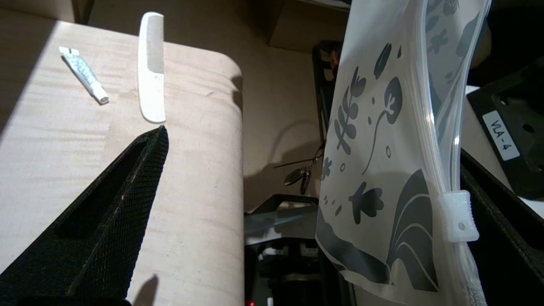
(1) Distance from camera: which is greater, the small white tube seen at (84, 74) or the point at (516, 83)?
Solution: small white tube seen at (84, 74)
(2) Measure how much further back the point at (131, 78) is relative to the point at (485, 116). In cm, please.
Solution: 9.3
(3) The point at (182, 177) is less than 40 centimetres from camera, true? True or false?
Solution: true
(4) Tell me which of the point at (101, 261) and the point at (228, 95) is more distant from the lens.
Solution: point at (228, 95)
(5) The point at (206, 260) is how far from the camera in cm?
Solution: 27.2
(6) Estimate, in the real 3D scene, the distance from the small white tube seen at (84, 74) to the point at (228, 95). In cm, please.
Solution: 14.4
